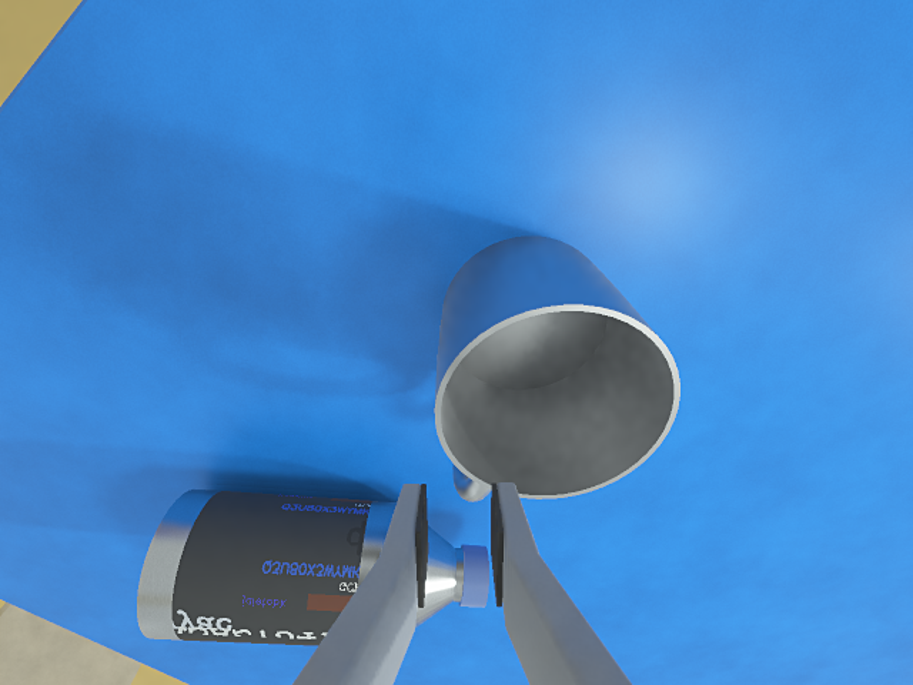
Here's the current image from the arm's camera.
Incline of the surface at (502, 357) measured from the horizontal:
0°
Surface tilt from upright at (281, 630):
85°
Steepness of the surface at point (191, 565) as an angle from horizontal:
53°
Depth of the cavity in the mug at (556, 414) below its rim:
0.06 m
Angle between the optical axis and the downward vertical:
30°
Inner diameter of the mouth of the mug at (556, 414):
0.07 m
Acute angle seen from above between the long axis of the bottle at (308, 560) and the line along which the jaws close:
7°
